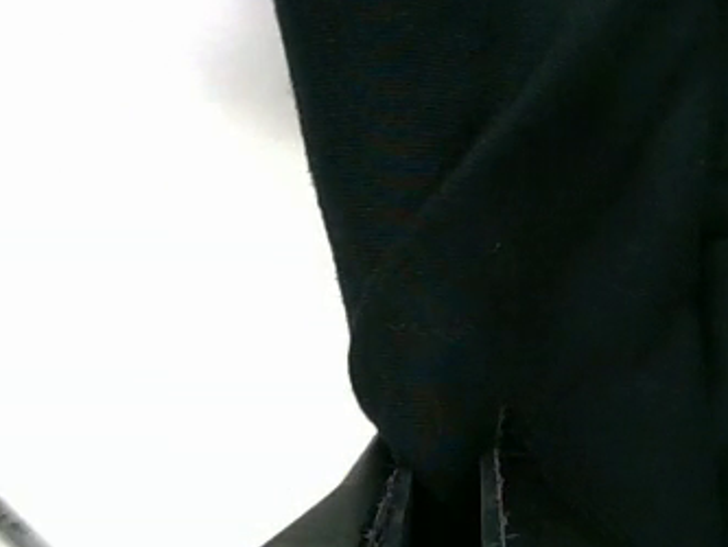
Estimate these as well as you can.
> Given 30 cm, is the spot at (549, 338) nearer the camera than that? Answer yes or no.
Yes.
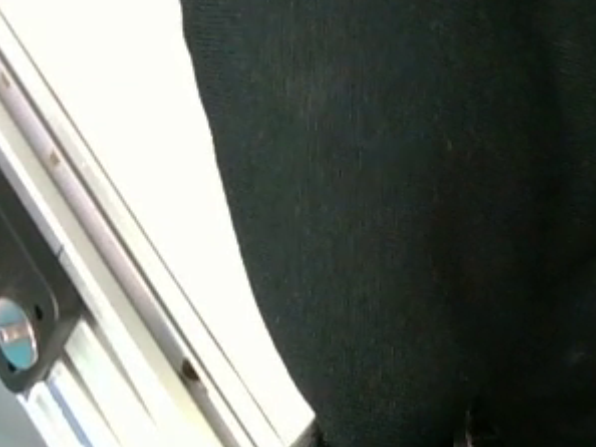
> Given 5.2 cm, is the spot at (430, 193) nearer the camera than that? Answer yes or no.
No.
